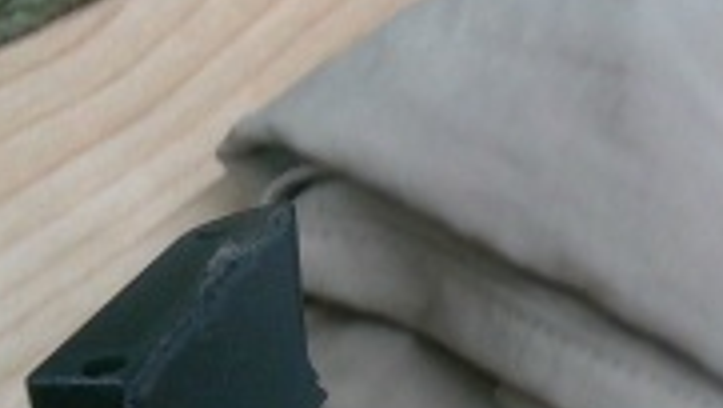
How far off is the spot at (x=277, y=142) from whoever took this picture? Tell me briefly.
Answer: The estimated depth of the spot at (x=277, y=142) from the camera is 105 mm.
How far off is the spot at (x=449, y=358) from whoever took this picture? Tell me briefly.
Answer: The estimated depth of the spot at (x=449, y=358) from the camera is 114 mm.
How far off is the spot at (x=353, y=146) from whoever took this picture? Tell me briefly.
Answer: The estimated depth of the spot at (x=353, y=146) from the camera is 99 mm.
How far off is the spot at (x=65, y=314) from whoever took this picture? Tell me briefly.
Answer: The estimated depth of the spot at (x=65, y=314) from the camera is 135 mm.
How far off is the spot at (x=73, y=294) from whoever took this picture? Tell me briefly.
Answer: The estimated depth of the spot at (x=73, y=294) from the camera is 137 mm.
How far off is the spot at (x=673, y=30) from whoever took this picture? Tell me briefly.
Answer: The estimated depth of the spot at (x=673, y=30) from the camera is 97 mm.
